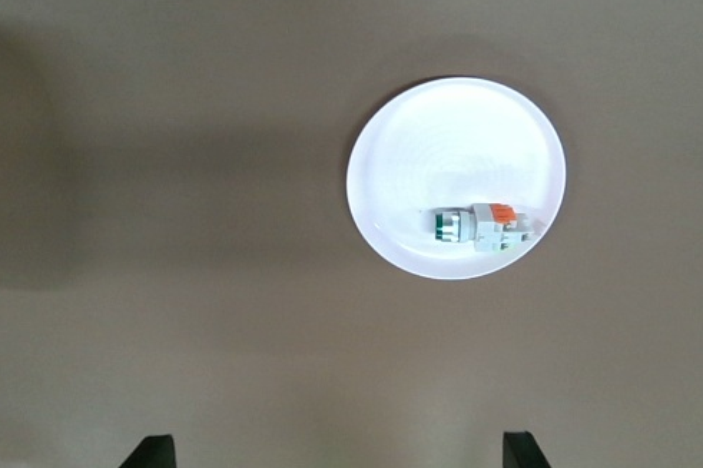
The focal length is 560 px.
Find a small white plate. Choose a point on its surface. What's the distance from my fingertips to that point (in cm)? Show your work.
Where the fingertips would meet: at (340, 442), depth ~ 16.4 cm
Small white plate: at (457, 142), depth ~ 46.9 cm
Ahead = object depth - fingertip depth = 46.9 - 16.4 = 30.5 cm
Right of the fingertips ~ 7.9 cm
Down from the fingertips ~ -14.3 cm
Total distance = sqrt(ahead**2 + right**2 + down**2) = sqrt(30.5**2 + 7.9**2 + (-14.3)**2) = 34.6 cm
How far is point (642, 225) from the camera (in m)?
0.505
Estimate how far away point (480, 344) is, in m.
0.574
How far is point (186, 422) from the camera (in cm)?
64.1
